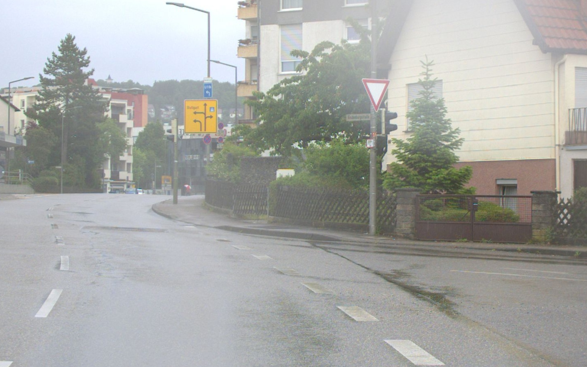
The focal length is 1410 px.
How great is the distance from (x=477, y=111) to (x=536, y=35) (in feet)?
9.64

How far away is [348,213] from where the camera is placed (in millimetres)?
32966

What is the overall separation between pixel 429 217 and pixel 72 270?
13.3 metres

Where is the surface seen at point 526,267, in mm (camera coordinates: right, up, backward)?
(3689, -1312, -22225)

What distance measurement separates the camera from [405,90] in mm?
38669

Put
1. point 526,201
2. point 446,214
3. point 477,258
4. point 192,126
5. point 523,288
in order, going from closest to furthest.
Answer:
point 523,288 → point 477,258 → point 446,214 → point 526,201 → point 192,126

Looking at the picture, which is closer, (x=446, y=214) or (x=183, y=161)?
(x=446, y=214)

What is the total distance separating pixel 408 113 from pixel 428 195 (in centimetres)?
791

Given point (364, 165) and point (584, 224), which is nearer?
point (584, 224)

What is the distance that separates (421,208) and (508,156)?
4.54 m

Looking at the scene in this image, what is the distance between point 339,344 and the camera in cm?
1221

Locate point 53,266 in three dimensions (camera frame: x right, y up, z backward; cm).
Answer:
(-341, -118, -1996)

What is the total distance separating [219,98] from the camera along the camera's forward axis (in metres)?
62.4

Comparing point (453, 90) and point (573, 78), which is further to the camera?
point (453, 90)

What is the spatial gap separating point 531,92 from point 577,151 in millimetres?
2050

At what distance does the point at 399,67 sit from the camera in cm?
3874

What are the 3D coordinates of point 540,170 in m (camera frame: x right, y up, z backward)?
(5.88, 0.31, -33.46)

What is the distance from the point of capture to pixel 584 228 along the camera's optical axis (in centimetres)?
2842

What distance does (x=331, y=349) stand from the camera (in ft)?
38.8

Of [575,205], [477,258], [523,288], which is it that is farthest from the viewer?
[575,205]

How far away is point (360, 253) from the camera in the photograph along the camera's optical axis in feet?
82.9

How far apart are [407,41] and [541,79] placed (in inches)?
234

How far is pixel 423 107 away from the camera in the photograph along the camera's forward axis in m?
38.0
